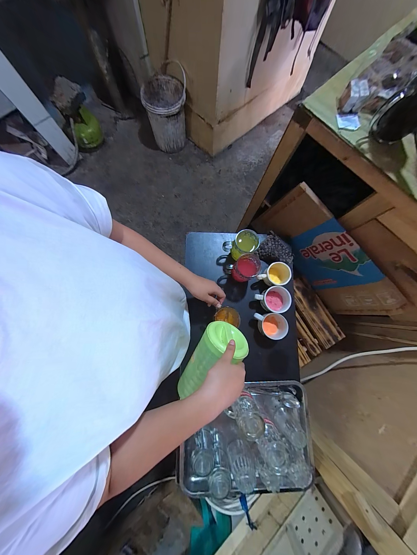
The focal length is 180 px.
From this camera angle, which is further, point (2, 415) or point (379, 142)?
point (379, 142)

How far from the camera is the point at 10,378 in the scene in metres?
0.15

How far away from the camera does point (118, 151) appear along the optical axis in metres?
1.40

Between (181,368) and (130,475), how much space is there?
0.23m

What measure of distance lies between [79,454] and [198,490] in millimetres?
553

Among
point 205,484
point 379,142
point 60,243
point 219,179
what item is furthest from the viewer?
point 219,179

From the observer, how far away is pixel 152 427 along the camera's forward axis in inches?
11.42

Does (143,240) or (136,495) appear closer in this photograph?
(143,240)

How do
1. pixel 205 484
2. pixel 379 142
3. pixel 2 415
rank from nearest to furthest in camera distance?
1. pixel 2 415
2. pixel 379 142
3. pixel 205 484

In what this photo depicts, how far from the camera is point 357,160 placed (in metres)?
0.42

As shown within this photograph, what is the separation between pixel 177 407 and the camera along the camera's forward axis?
0.30 metres

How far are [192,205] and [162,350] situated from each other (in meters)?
1.31

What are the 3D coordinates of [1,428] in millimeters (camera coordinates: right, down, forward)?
(-158, 116, 138)

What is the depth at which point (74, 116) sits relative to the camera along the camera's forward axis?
1215 millimetres

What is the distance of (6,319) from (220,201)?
4.819ft

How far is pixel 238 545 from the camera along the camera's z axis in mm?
533

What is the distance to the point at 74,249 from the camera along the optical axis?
0.20m

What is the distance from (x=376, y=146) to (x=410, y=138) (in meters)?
0.09

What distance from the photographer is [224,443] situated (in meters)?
0.56

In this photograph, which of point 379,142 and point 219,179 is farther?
point 219,179

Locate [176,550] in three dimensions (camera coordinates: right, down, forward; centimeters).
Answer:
(-15.4, 130.3, 86.0)

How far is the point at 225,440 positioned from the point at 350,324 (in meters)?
0.73

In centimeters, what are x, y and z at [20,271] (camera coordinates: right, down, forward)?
(-17.0, -0.5, 16.3)
